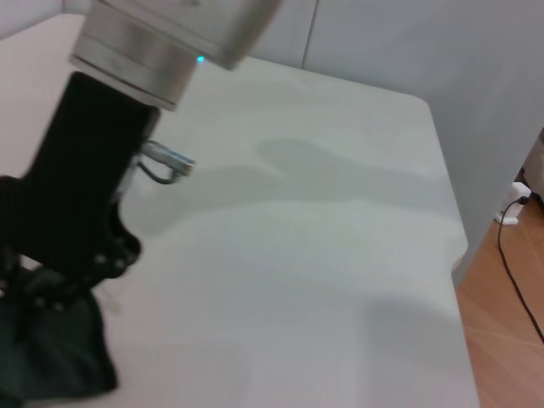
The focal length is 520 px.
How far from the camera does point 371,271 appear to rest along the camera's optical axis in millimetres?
436

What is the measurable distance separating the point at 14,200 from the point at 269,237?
226 millimetres

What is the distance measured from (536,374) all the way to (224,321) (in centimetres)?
128.8

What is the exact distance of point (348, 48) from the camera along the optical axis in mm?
799

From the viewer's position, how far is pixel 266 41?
812mm

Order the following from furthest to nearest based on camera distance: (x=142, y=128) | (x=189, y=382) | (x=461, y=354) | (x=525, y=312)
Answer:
(x=525, y=312) → (x=461, y=354) → (x=189, y=382) → (x=142, y=128)

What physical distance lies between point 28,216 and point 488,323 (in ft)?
4.82

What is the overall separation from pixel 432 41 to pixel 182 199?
50.1cm

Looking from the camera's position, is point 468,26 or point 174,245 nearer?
point 174,245

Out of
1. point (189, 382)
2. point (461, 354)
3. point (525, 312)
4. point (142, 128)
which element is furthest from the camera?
point (525, 312)

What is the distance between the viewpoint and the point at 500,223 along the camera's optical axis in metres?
1.94

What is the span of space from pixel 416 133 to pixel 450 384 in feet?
1.36

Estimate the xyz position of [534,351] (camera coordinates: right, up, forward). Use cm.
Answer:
(73.0, -39.7, 142.5)

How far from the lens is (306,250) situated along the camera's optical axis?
44.2cm

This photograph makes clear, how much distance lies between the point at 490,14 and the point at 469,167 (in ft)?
0.80

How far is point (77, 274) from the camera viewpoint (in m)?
0.28

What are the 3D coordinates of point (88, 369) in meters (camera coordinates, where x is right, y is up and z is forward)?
(-0.103, -0.095, 0.304)

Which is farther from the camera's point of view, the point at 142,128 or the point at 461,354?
the point at 461,354

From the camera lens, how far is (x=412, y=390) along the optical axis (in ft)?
1.12

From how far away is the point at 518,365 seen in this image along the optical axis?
1.37 m

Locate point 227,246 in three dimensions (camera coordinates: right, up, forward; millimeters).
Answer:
(-32, -33, 426)

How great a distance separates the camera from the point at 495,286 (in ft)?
5.36

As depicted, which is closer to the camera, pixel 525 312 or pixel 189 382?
pixel 189 382
